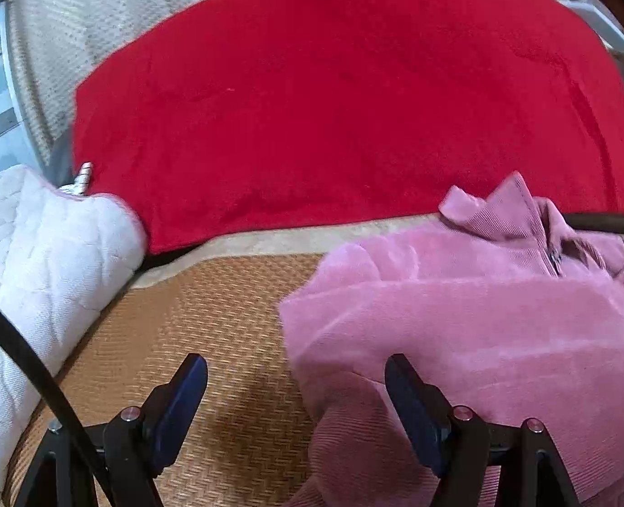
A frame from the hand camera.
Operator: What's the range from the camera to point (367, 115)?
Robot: 13.6 in
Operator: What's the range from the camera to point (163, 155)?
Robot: 16.0 in
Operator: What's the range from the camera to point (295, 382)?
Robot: 7.3 in
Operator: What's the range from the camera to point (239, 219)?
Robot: 15.2 in
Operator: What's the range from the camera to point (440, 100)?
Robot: 12.5 in
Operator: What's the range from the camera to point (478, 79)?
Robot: 11.7 in
